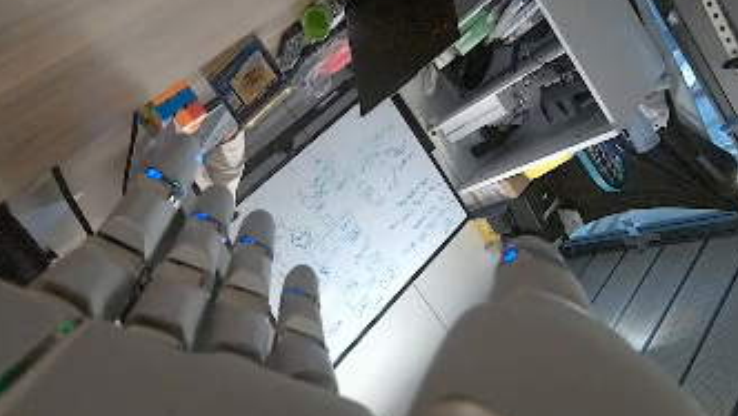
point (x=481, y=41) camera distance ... 1.888 m
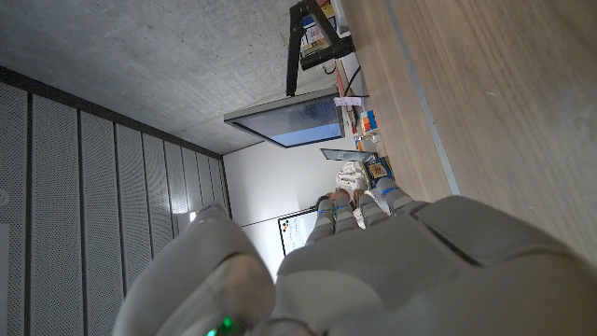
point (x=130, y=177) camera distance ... 1.501 m
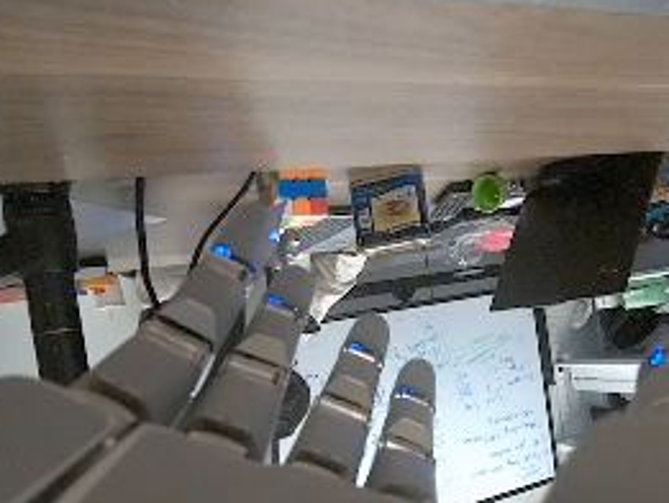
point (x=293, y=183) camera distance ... 0.589 m
